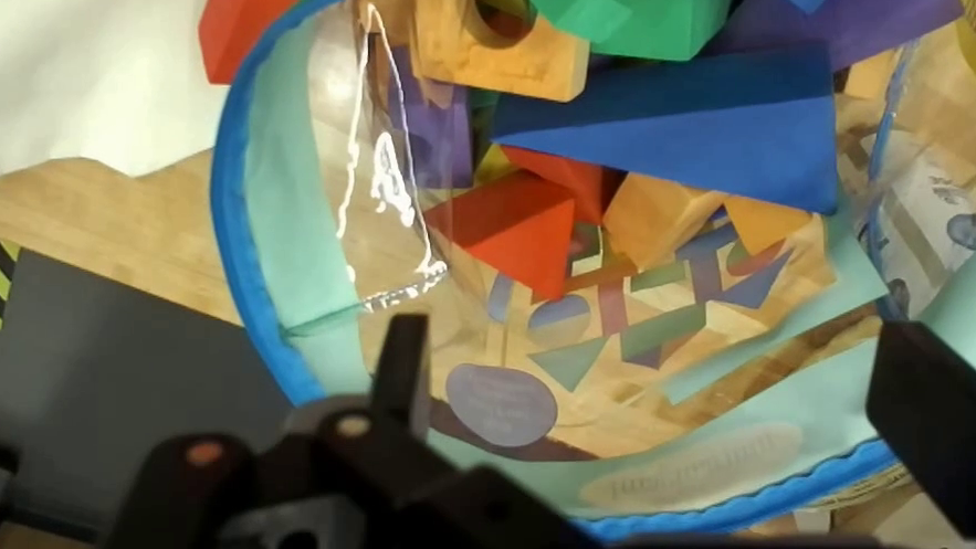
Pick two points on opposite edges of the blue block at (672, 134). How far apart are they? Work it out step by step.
Physical size ≈ 14.5 cm
Edges: (496, 141), (833, 128)
Size in the image = √((833 - 496)² + (141 - 128)²) = 337 px
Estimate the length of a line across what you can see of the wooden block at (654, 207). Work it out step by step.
Physical size ≈ 4.5 cm
Edges: (624, 180), (689, 239)
Size in the image = √((689 - 624)² + (239 - 180)²) = 88 px
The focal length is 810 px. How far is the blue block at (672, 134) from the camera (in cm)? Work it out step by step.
Distance = focal length · physical size / size in the image = 810 · 14.5 / 337 = 34.9 cm
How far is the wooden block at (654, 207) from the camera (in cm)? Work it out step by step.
Distance = focal length · physical size / size in the image = 810 · 4.5 / 88 = 41.4 cm
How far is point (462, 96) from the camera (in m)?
0.372
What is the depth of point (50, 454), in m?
2.268
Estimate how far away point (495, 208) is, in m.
0.415
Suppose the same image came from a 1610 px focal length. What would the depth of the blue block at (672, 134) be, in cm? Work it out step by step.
Distance = focal length · physical size / size in the image = 1610 · 14.5 / 337 = 69.3 cm
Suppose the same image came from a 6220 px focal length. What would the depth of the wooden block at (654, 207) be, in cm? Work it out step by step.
Distance = focal length · physical size / size in the image = 6220 · 4.5 / 88 = 318.1 cm
